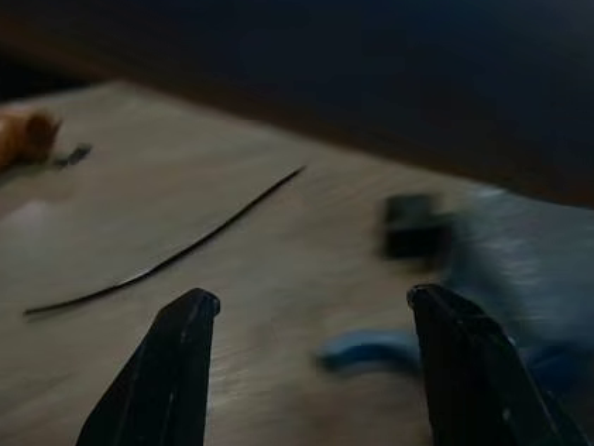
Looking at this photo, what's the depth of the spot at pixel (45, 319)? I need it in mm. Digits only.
295
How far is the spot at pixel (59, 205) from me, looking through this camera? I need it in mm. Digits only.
405
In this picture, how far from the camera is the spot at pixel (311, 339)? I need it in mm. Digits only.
273
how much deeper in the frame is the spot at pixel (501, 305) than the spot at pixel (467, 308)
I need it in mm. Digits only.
152
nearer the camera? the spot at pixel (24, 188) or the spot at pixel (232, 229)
spot at pixel (232, 229)
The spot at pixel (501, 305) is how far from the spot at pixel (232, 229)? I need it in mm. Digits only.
175
